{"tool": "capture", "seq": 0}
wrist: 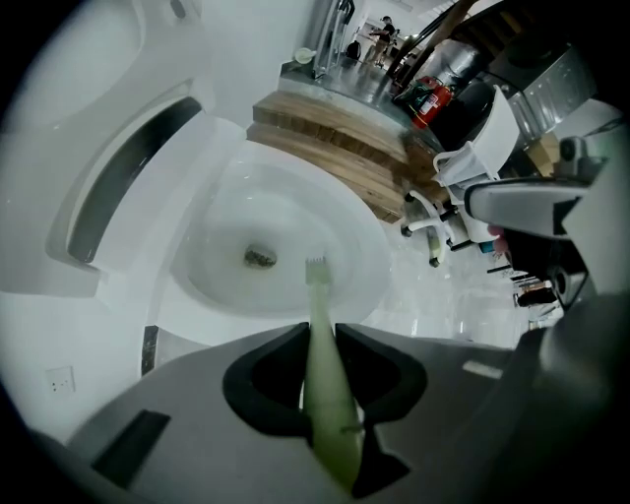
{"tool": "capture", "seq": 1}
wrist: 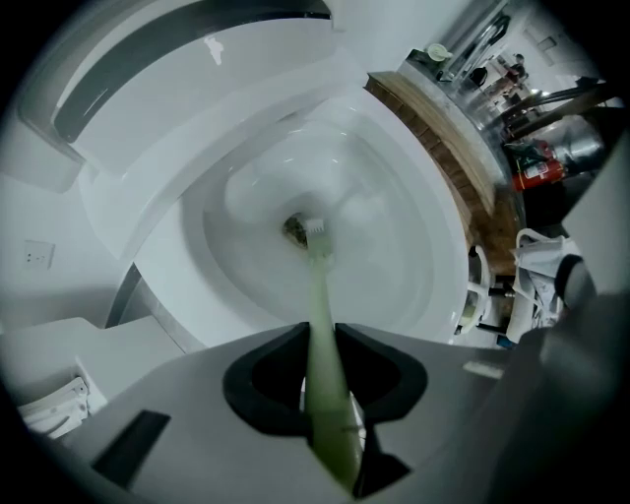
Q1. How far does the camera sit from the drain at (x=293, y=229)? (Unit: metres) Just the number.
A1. 0.392

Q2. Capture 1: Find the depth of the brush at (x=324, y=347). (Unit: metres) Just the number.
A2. 0.092

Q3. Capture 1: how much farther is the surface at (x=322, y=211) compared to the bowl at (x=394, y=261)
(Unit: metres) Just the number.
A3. 0.078

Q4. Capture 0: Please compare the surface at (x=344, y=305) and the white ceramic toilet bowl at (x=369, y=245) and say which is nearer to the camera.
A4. surface at (x=344, y=305)

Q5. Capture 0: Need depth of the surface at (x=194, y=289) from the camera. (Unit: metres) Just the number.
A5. 0.201

